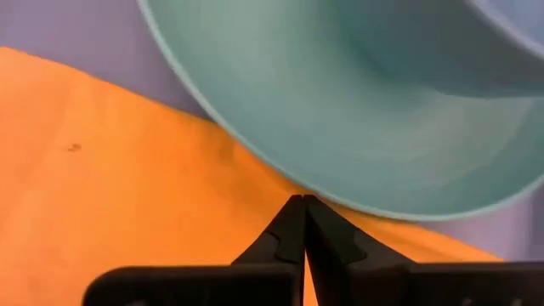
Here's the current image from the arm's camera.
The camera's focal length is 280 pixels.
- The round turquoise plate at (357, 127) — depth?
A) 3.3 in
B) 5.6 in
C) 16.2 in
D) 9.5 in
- B
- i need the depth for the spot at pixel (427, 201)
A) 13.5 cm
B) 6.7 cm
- A
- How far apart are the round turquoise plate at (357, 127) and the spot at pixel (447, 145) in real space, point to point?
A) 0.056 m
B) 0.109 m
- A
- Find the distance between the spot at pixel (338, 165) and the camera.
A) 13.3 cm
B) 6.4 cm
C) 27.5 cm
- A
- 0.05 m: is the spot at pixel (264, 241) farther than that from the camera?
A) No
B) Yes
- B
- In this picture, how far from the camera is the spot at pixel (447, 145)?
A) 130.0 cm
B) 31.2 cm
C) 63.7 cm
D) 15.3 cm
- D
